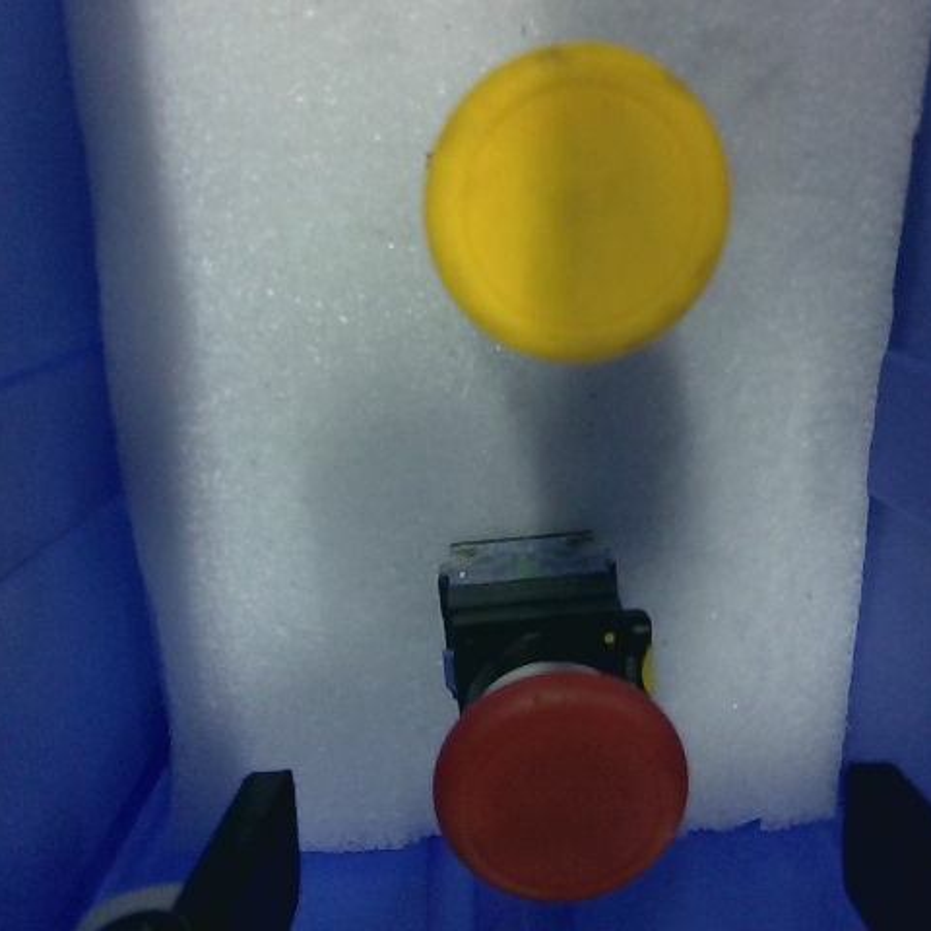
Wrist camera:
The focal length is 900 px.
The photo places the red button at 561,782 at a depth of 0.131 m.
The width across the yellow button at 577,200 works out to 0.038 m.
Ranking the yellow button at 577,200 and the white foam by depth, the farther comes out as the white foam.
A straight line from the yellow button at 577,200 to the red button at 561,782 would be 0.081 m long.
